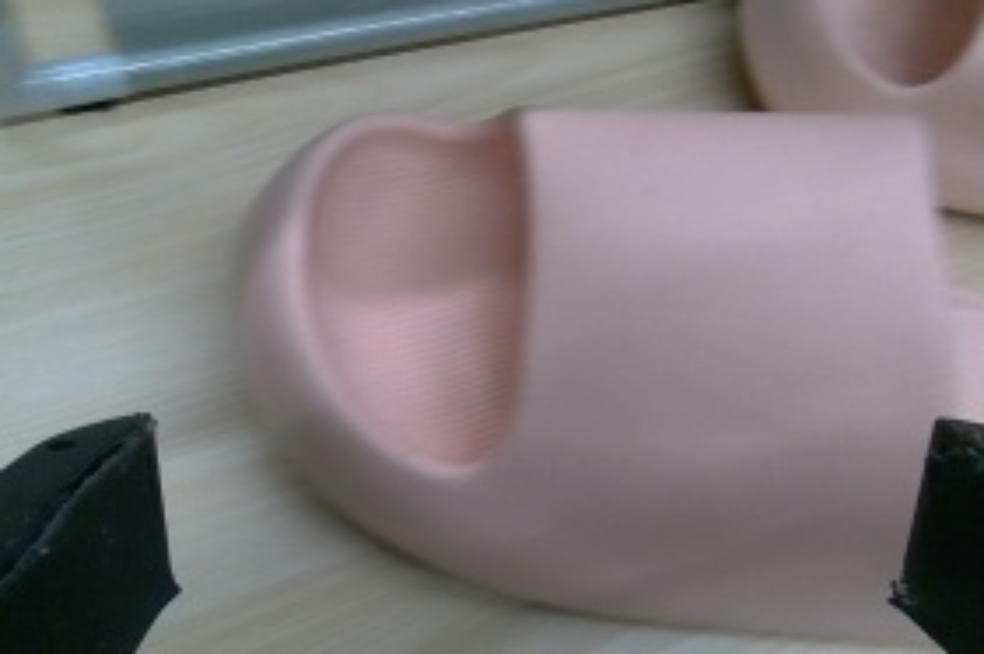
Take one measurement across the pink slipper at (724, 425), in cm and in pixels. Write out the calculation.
Physical size ≈ 11.1 cm
Edge pixels: (721, 625), (729, 118)
Size in the image = √((729 − 721)² + (625 − 118)²) = 507 px
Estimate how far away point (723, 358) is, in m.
0.143
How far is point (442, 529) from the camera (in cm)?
15.3
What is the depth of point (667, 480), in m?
0.148
